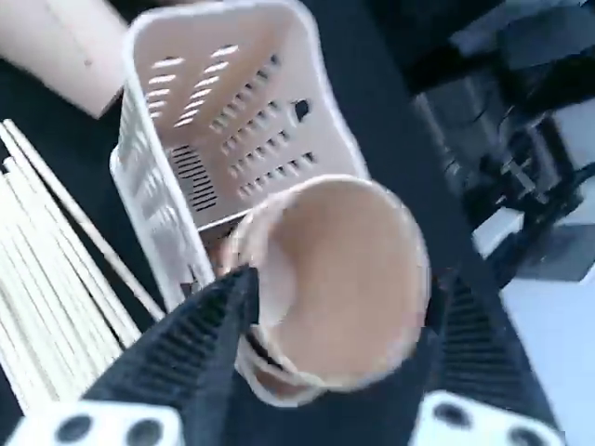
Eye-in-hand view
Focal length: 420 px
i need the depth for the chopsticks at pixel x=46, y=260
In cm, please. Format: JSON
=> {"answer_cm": 25.9}
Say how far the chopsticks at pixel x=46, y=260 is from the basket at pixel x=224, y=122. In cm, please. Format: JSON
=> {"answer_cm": 13.8}
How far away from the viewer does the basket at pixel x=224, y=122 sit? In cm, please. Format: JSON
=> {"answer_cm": 26.9}
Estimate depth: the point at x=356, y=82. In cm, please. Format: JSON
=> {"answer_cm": 37.9}
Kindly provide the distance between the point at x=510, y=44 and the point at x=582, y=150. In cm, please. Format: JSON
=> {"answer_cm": 84.9}
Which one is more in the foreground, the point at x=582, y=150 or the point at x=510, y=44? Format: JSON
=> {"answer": "point at x=510, y=44"}
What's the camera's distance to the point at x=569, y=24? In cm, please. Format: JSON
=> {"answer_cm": 63.3}
